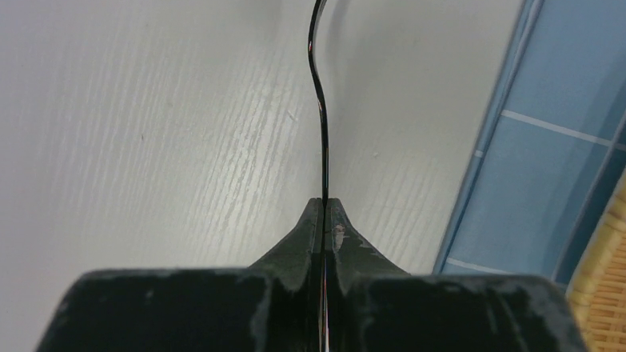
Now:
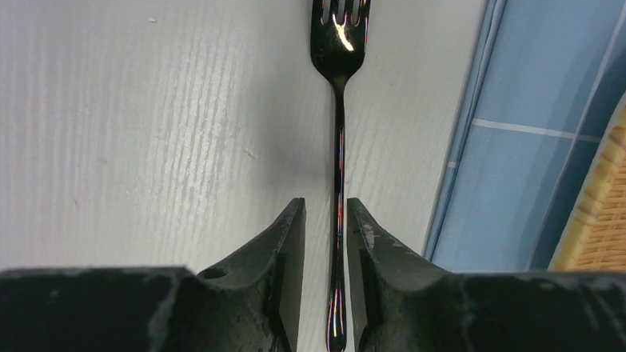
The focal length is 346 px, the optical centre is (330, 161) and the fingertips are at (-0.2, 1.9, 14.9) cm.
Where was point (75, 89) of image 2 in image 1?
[161, 40]
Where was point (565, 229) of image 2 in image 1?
[594, 234]
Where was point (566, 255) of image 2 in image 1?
[593, 261]
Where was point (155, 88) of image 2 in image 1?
[222, 47]
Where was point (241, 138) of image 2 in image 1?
[286, 100]
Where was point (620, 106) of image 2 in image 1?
out of view
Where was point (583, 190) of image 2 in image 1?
[614, 194]
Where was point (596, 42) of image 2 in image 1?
out of view
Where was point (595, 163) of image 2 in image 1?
out of view
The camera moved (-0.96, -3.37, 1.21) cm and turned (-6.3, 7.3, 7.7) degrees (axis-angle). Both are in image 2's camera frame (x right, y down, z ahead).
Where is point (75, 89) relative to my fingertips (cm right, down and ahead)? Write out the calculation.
Match in image 1: (161, 40)
Lens distortion: small
With the camera's turn undone = (161, 40) rotated by (6.3, -7.3, -7.7) degrees = (73, 14)
Shift in y = 14 - 89 = -75 px
Pixels from centre = 14 - 161 = -147 px
Depth = (focal length * move down - pixels from centre * move ahead) / shift = (346 * (-3.37) - (-147) * 1.21) / (-75) = (-1166.02 - (-177.87)) / (-75) = -988.15 / (-75) = 13.2 cm
Right of the camera = (x - centre x) * depth / focal length = (75 - 330) * 13.2 / 346 = -9.7 cm
Down from the camera = (y - centre y) * depth / focal length = (89 - 161) * 13.2 / 346 = -2.7 cm
From the fingertips = (right, down, depth) - fingertips = (-9.7, -2.7, 13.2) - (-0.2, 1.9, 14.9) = (-9.5, -4.6, -1.7) cm
Would the fingertips close on that exact spot? no
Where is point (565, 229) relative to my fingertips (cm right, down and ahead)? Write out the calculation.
Match in image 1: (594, 234)
Lens distortion: small
With the camera's turn undone = (594, 234) rotated by (6.3, -7.3, -7.7) degrees = (532, 161)
Shift in y = 161 - 229 = -68 px
Pixels from centre = 161 - 161 = 0 px
Depth = (focal length * move down - pixels from centre * move ahead) / shift = (346 * (-3.37) - 0 * 1.21) / (-68) = (-1166.02 - 0) / (-68) = -1166.02 / (-68) = 17.1 cm
Right of the camera = (x - centre x) * depth / focal length = (565 - 330) * 17.1 / 346 = 11.6 cm
Down from the camera = (y - centre y) * depth / focal length = (229 - 161) * 17.1 / 346 = 3.4 cm
From the fingertips = (right, down, depth) - fingertips = (11.6, 3.4, 17.1) - (-0.2, 1.9, 14.9) = (11.8, 1.5, 2.2) cm
Would the fingertips close on that exact spot? no
